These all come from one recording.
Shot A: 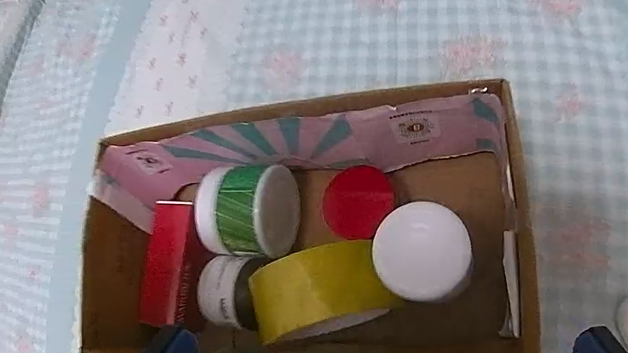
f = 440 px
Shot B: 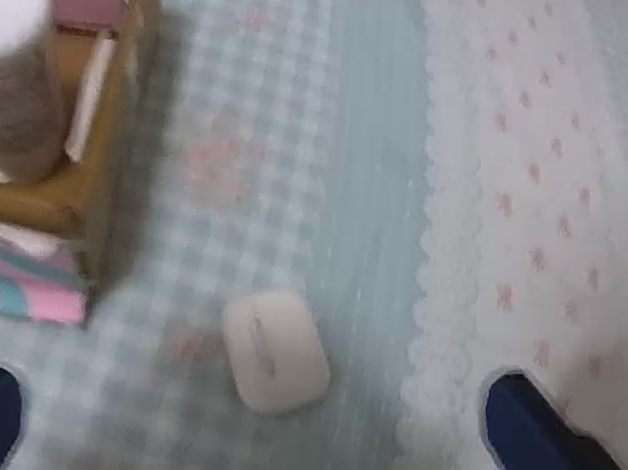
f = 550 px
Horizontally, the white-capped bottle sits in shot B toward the left.
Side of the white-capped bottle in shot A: right.
